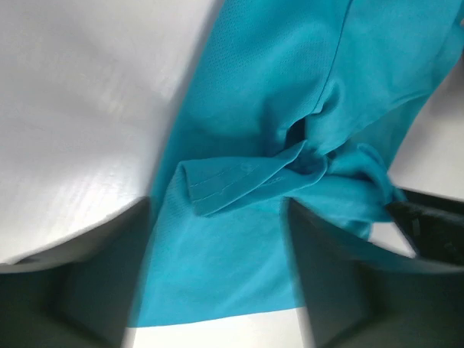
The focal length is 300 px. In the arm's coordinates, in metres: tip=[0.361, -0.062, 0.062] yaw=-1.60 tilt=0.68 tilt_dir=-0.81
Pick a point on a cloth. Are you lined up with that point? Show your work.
Cloth: at (316, 74)
Going straight down, the gripper lands at: (198, 186)
Error right in the picture ≈ 0.083 m
Error up in the picture ≈ 0.053 m
Picture right, in the arm's axes = (cos(yaw), sin(yaw)) = (cos(-1.60), sin(-1.60)) = (-0.029, -1.000)
Picture up, in the arm's axes = (-sin(yaw), cos(yaw)) = (1.000, -0.029)
Move = error right × picture right + error up × picture up = 0.083 × (-0.029, -1.000) + 0.053 × (1.000, -0.029) = (0.051, -0.085) m
Target = tip + move = (0.361, -0.062) + (0.051, -0.085) = (0.412, -0.147) m
Length of the move = √(0.051² + (-0.085)²) = 0.099 m
Lined up (within 0.02 m)? 0.099 ≥ 0.02, so no
